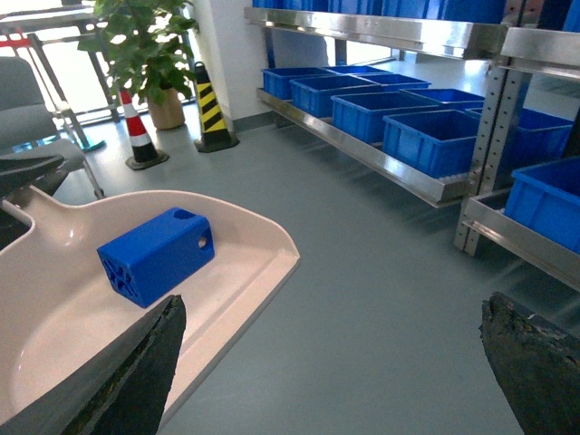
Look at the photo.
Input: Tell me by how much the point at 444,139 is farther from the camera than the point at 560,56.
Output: 94.8 cm.
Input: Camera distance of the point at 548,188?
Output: 105.1 cm.
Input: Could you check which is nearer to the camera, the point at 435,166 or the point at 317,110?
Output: The point at 435,166.
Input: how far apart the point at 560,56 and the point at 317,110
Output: 134.3 cm.
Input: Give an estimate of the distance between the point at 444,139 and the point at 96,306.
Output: 188.6 cm.
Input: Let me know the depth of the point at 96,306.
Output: 29.3 cm.
